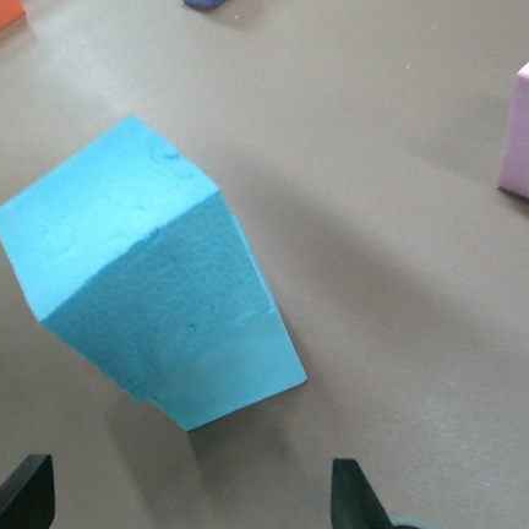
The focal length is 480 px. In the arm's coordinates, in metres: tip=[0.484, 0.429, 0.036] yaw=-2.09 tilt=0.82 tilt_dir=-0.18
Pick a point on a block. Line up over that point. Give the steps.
Block: at (134, 262)
Spot straight below the gripper: (239, 499)
Gap right in the picture ≈ 0.008 m (measured in the arm's xy plane; from this camera angle, the point appears left of the landing spot)
Gap up in the picture ≈ 0.036 m
Picture right, in the arm's axes = (cos(yaw), sin(yaw)) = (cos(-2.09), sin(-2.09)) = (-0.496, -0.868)
Picture up, in the arm's axes = (-sin(yaw), cos(yaw)) = (0.868, -0.496)
Move = gap right × picture right + gap up × picture up = 0.008 × (-0.496, -0.868) + 0.036 × (0.868, -0.496) = (0.027, -0.025) m
Goal = tip + move = (0.484, 0.429) + (0.027, -0.025) = (0.511, 0.404) m
Length of the move = √(0.027² + (-0.025)²) = 0.037 m
Lined up already (within 0.02 m)? 0.037 ≥ 0.02, so no
